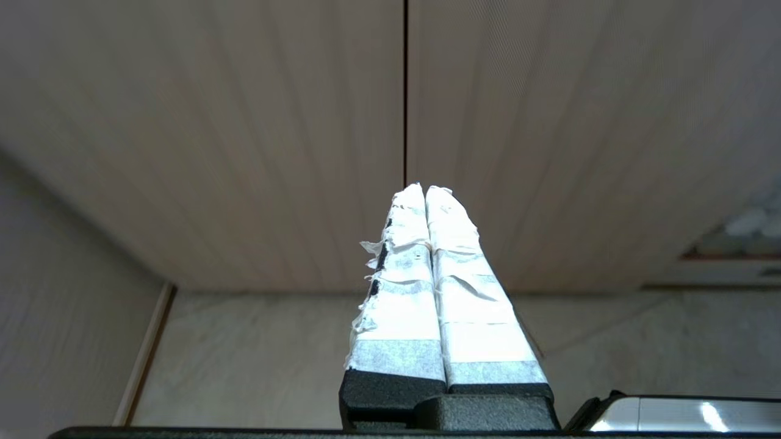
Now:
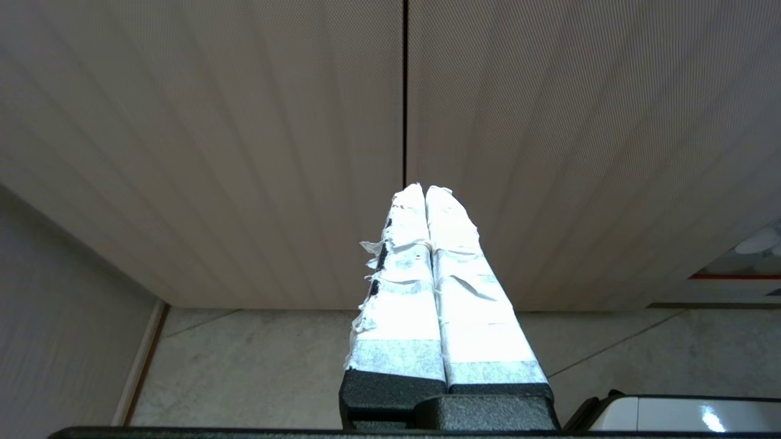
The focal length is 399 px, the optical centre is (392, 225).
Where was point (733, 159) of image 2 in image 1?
[716, 130]
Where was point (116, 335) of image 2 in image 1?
[126, 314]
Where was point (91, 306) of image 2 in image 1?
[103, 284]
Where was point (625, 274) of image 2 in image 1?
[619, 251]
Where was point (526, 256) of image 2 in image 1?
[522, 232]
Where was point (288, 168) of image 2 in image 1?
[295, 140]
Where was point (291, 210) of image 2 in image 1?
[297, 184]
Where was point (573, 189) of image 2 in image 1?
[565, 161]
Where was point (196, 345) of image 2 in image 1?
[202, 326]
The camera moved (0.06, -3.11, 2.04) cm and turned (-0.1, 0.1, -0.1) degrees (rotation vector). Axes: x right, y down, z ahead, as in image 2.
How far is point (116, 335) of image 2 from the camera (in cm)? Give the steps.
Same point in image 1: (126, 314)
Lens distortion: small
Corrected for the turn = (126, 314) rotated by (0.1, -0.1, 0.1) degrees = (125, 313)
Disparity in y = 313 - 335 = -22 px
Pixels from centre = 313 - 225 = 88 px
Depth = (focal length × move down - pixels from centre × move ahead) / disparity = (399 × (-3.11) - 88 × 2.04) / (-22) = (-1240.89 - 179.52) / (-22) = -1420.41 / (-22) = 64.6 cm
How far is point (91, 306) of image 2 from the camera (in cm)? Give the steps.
Same point in image 1: (103, 284)
Lens distortion: small
Corrected for the turn = (103, 284) rotated by (0.1, -0.1, 0.1) degrees = (102, 283)
Disparity in y = 283 - 306 = -23 px
Pixels from centre = 283 - 225 = 58 px
Depth = (focal length × move down - pixels from centre × move ahead) / disparity = (399 × (-3.11) - 58 × 2.04) / (-23) = (-1240.89 - 118.32) / (-23) = -1359.21 / (-23) = 59.1 cm
